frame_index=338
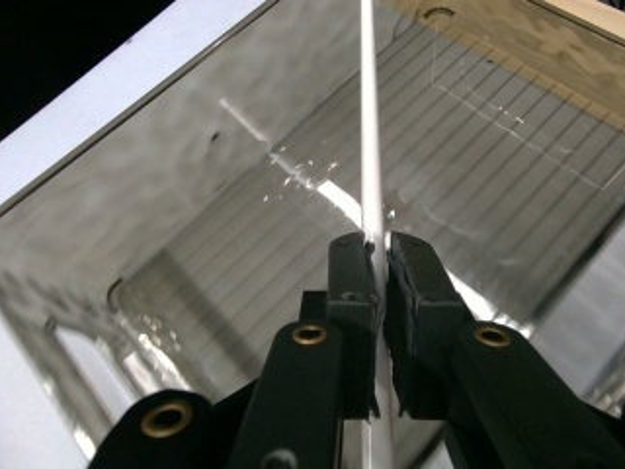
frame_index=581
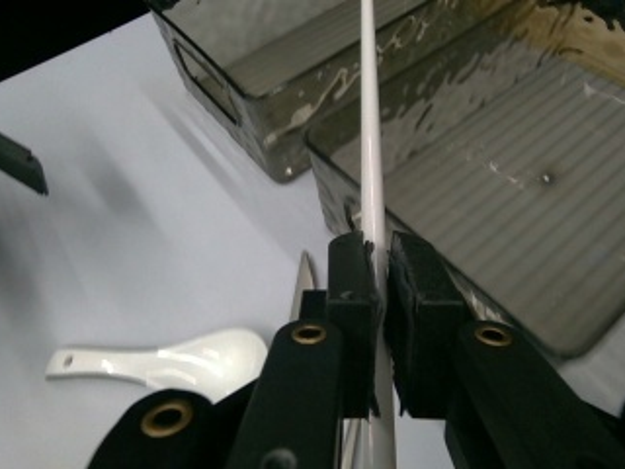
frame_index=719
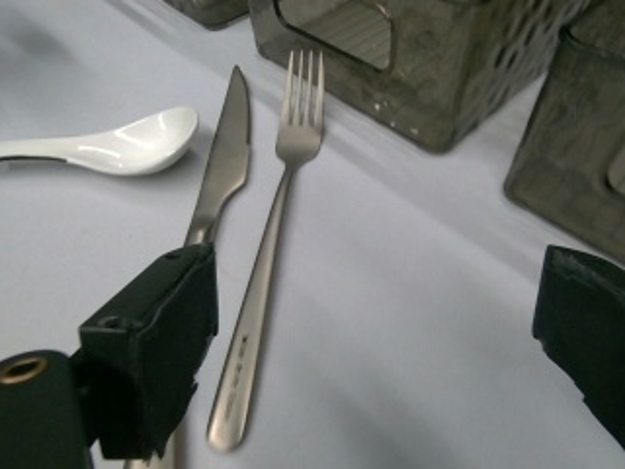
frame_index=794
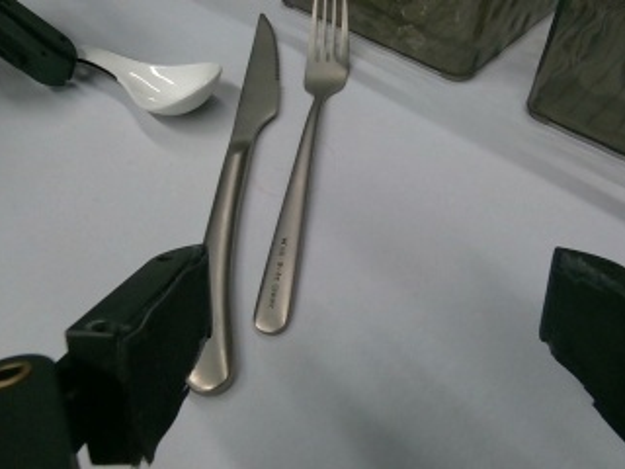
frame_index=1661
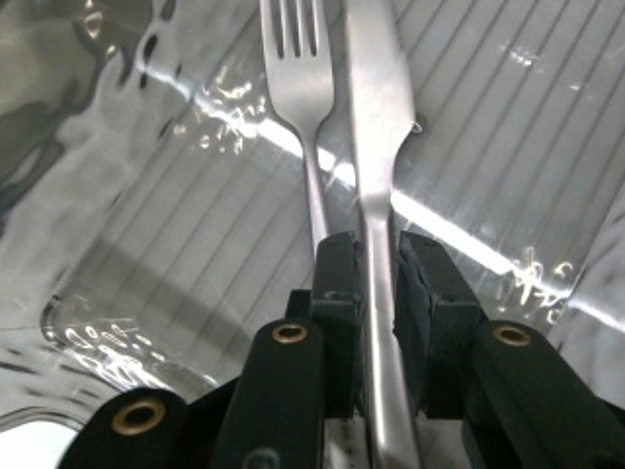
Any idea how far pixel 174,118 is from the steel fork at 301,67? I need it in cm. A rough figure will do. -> approximately 5 cm
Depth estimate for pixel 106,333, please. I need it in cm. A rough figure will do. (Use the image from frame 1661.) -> approximately 14 cm
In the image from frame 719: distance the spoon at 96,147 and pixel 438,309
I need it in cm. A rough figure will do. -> approximately 18 cm
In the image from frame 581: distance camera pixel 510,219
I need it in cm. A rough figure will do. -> approximately 25 cm
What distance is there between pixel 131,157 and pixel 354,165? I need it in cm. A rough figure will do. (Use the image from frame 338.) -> approximately 11 cm
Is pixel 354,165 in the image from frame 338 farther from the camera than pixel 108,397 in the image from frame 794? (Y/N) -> Y
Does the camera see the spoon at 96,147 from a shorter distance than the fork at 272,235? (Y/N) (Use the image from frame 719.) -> N
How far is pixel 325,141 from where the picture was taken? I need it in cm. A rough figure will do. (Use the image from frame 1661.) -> approximately 15 cm
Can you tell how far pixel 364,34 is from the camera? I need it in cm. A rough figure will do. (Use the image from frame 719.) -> approximately 28 cm
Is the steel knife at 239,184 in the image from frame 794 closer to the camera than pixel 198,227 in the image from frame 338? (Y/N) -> Y
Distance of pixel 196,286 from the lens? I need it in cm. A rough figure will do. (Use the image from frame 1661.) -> approximately 14 cm
